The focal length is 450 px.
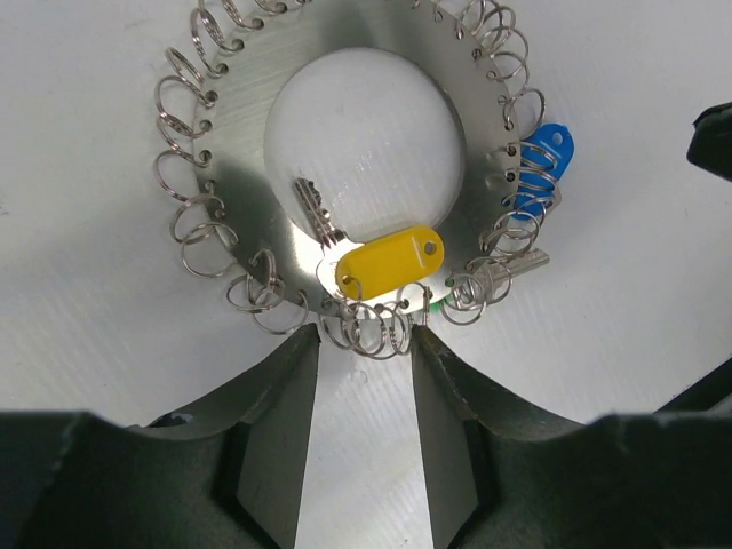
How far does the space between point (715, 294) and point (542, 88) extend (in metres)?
0.152

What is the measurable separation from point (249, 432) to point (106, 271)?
13.6cm

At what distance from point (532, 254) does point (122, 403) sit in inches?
7.46

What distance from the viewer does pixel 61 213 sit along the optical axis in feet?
0.549

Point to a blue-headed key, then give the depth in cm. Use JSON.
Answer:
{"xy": [543, 165], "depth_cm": 20.6}

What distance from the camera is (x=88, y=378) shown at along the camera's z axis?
0.570 feet

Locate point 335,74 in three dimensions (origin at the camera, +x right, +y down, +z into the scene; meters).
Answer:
(-0.010, -0.088, 0.186)

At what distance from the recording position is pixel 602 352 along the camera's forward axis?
22.9 cm

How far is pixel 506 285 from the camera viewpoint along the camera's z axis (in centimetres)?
21.3

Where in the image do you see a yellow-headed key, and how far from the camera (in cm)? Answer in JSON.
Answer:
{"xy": [389, 257], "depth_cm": 18.9}

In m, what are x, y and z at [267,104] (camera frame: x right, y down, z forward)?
(-0.037, -0.073, 0.181)

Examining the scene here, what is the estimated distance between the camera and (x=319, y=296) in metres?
0.189

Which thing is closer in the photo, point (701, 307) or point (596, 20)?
point (596, 20)

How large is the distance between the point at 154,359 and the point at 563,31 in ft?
0.768

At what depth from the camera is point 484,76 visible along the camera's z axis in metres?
0.200

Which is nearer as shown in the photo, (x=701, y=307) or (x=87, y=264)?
(x=87, y=264)

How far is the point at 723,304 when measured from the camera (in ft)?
0.806

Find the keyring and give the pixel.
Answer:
(240, 149)

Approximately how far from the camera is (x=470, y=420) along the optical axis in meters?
0.073

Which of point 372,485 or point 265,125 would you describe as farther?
point 372,485
